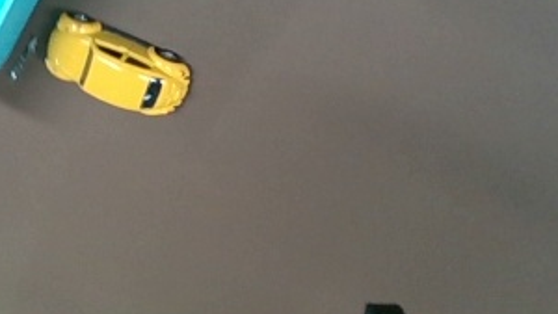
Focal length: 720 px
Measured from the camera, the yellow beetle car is 50.4 cm away.
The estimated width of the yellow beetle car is 5.1 cm.
